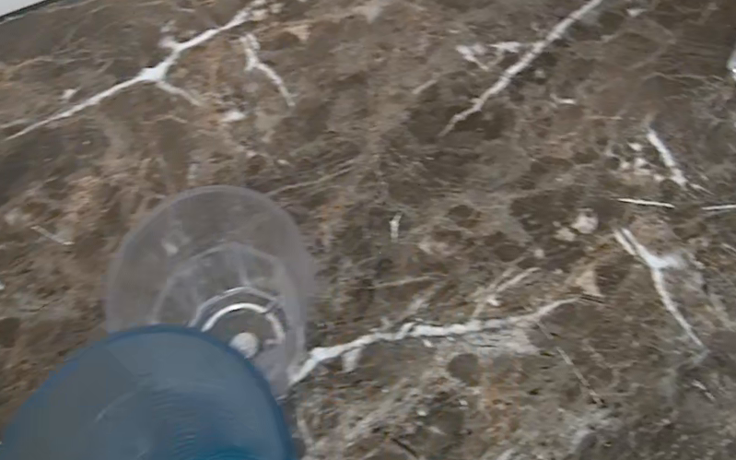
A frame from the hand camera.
How far is it from the surface at [126, 183] over to the surface at [718, 350], in metres? Answer: 0.344 m
How far is the surface at [207, 133] located from the surface at [493, 48], in metres? Answer: 0.201 m
How much is the distance from the surface at [399, 362] to the surface at [409, 50], in metres? Answer: 0.203 m
Of the surface at [399, 362] and the surface at [207, 133], which has the smaller depth? Answer: The surface at [399, 362]
The surface at [718, 350] is less than 0.18 m from camera, true? Answer: No
